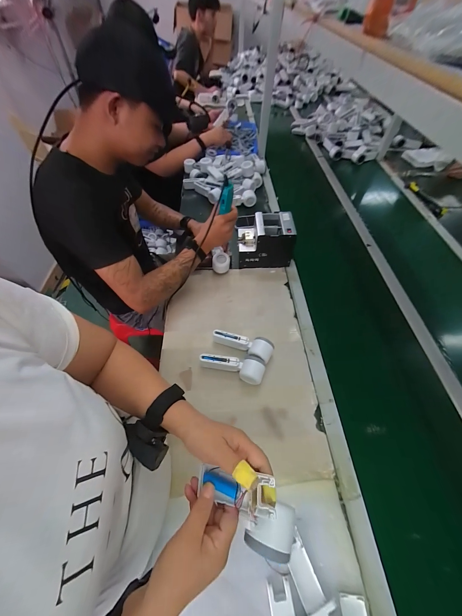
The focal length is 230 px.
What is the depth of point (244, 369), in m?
0.589
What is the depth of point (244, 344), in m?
0.624
